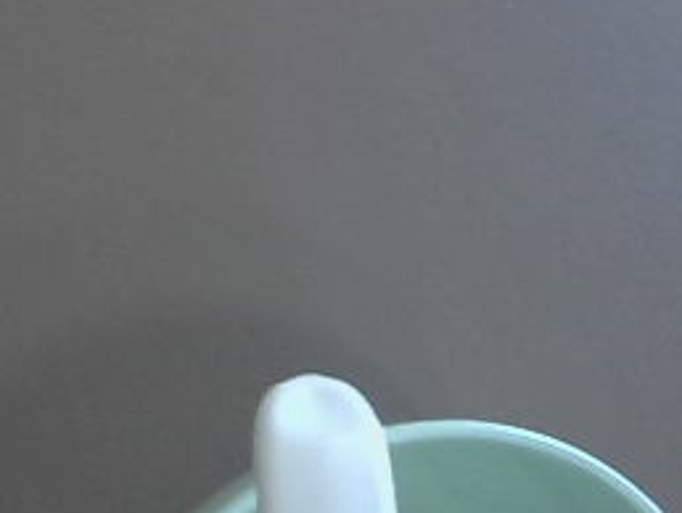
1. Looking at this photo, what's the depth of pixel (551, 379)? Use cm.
28.8 cm
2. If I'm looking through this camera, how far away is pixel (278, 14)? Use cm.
26.4 cm
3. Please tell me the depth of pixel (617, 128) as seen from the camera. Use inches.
11.7 in
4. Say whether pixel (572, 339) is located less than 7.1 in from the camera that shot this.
nope
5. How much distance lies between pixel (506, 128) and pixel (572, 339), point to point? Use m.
0.051 m
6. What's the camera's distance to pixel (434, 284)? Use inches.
10.9 in
